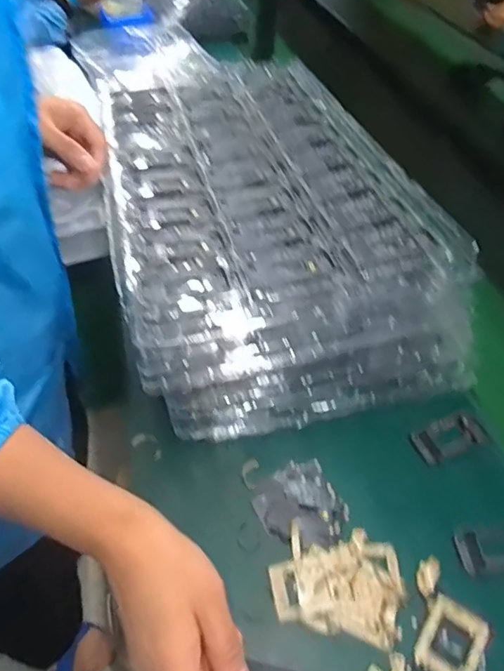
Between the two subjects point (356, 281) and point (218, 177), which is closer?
point (356, 281)

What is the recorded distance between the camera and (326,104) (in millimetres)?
696

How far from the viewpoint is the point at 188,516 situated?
19.29 inches

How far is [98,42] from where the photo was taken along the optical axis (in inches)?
44.36

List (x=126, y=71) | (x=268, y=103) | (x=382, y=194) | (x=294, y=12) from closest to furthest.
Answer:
(x=382, y=194), (x=268, y=103), (x=126, y=71), (x=294, y=12)

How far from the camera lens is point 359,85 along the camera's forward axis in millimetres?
1363

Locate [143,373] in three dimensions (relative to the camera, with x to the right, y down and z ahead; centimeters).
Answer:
(-8.9, 3.0, 43.7)

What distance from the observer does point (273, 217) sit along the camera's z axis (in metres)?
0.527

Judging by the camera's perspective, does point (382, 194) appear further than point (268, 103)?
No

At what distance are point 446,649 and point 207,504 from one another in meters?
0.218

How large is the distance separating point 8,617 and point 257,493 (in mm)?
635

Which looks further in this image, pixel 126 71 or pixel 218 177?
pixel 126 71

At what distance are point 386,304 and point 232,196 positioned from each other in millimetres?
205

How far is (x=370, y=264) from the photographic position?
0.471 m

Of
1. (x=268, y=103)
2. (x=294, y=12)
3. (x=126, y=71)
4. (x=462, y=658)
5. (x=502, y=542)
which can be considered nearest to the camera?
(x=462, y=658)

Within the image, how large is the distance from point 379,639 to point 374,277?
283 mm

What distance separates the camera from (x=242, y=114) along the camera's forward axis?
0.686 metres

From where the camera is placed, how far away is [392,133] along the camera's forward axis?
1.309 metres

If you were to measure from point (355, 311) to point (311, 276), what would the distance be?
0.049 m

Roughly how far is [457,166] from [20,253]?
3.470 ft

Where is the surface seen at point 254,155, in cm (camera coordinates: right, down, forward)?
(0.3, -20.9, 61.6)

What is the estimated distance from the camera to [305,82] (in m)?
0.740

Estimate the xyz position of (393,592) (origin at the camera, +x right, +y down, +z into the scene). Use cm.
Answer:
(11.2, 20.4, 43.6)
